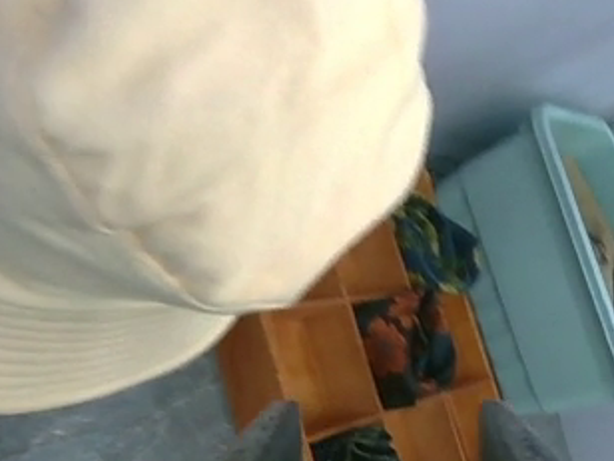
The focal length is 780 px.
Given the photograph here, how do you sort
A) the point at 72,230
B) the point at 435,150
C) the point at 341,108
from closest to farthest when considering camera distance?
the point at 72,230
the point at 341,108
the point at 435,150

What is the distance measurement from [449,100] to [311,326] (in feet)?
0.93

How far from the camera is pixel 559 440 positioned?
81.8 centimetres

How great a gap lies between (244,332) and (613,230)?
50.2cm

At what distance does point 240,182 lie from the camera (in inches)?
8.40

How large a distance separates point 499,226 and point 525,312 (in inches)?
3.28

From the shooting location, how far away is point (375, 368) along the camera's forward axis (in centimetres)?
53.0

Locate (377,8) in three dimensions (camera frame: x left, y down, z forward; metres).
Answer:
(-0.022, -0.067, 0.244)

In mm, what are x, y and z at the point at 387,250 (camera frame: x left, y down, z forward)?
(-62, 16, 591)

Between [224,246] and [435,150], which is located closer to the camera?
[224,246]

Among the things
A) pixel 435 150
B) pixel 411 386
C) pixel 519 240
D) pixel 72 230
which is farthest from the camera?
pixel 435 150

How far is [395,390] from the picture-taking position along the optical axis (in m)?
0.52

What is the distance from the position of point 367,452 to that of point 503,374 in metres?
0.28

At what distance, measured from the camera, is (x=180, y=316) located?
13.48 inches

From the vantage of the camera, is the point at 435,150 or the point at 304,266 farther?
the point at 435,150

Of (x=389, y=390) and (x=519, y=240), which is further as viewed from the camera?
(x=519, y=240)

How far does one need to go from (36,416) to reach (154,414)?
0.231 ft

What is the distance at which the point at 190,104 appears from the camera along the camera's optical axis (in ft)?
0.68

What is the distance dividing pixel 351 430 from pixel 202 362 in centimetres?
10.3

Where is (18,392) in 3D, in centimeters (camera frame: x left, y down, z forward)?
(11.3, 6.4, 31.5)

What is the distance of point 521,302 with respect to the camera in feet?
2.31

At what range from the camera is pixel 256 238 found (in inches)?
8.72

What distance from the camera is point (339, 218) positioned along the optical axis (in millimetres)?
242
